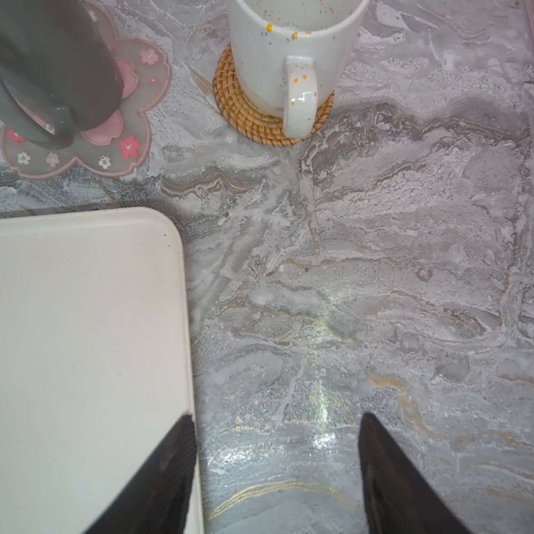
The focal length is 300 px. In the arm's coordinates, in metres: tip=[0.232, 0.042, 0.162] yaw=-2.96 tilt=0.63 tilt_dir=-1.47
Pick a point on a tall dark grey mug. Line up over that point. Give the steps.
Tall dark grey mug: pixel (37, 54)
Going straight down, the gripper lands at: (260, 358)
Error right in the image ≈ -0.135 m
Error up in the image ≈ 0.176 m
Image right, in the arm's axes = (cos(yaw), sin(yaw)) = (cos(-2.96), sin(-2.96)) = (-0.984, -0.181)
Image up, in the arm's axes = (-sin(yaw), cos(yaw)) = (0.181, -0.984)
Move = error right * image right + error up * image up = -0.135 * (-0.984, -0.181) + 0.176 * (0.181, -0.984) = (0.165, -0.149) m
New position = tip + move = (0.232, 0.042) + (0.165, -0.149) = (0.397, -0.107) m
Distance to move = sqrt(0.165^2 + (-0.149)^2) = 0.222 m
Lined up before moving (within 0.02 m)? 0.222 >= 0.02, so no
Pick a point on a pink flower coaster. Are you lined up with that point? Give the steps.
Pink flower coaster: pixel (111, 149)
Going straight down, the gripper lands at: (260, 358)
Error right in the image ≈ -0.128 m
Error up in the image ≈ 0.163 m
Image right, in the arm's axes = (cos(yaw), sin(yaw)) = (cos(-2.96), sin(-2.96)) = (-0.984, -0.181)
Image up, in the arm's axes = (-sin(yaw), cos(yaw)) = (0.181, -0.984)
Move = error right * image right + error up * image up = -0.128 * (-0.984, -0.181) + 0.163 * (0.181, -0.984) = (0.155, -0.137) m
New position = tip + move = (0.232, 0.042) + (0.155, -0.137) = (0.387, -0.095) m
Distance to move = sqrt(0.155^2 + (-0.137)^2) = 0.207 m
Lined up (within 0.02 m)? 0.207 >= 0.02, so no
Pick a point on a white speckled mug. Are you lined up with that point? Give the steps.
White speckled mug: pixel (292, 38)
Going straight down, the gripper lands at: (260, 358)
Error right in the image ≈ 0.014 m
Error up in the image ≈ 0.178 m
Image right, in the arm's axes = (cos(yaw), sin(yaw)) = (cos(-2.96), sin(-2.96)) = (-0.984, -0.181)
Image up, in the arm's axes = (-sin(yaw), cos(yaw)) = (0.181, -0.984)
Move = error right * image right + error up * image up = 0.014 * (-0.984, -0.181) + 0.178 * (0.181, -0.984) = (0.018, -0.178) m
New position = tip + move = (0.232, 0.042) + (0.018, -0.178) = (0.250, -0.136) m
Distance to move = sqrt(0.018^2 + (-0.178)^2) = 0.179 m
Lined up (within 0.02 m)? 0.179 >= 0.02, so no
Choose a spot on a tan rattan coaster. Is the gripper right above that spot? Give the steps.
Tan rattan coaster: pixel (256, 125)
Going straight down, the gripper lands at: (260, 358)
Error right in the image ≈ -0.005 m
Error up in the image ≈ 0.185 m
Image right, in the arm's axes = (cos(yaw), sin(yaw)) = (cos(-2.96), sin(-2.96)) = (-0.984, -0.181)
Image up, in the arm's axes = (-sin(yaw), cos(yaw)) = (0.181, -0.984)
Move = error right * image right + error up * image up = -0.005 * (-0.984, -0.181) + 0.185 * (0.181, -0.984) = (0.038, -0.181) m
New position = tip + move = (0.232, 0.042) + (0.038, -0.181) = (0.270, -0.139) m
Distance to move = sqrt(0.038^2 + (-0.181)^2) = 0.185 m
Lined up (within 0.02 m)? 0.185 >= 0.02, so no
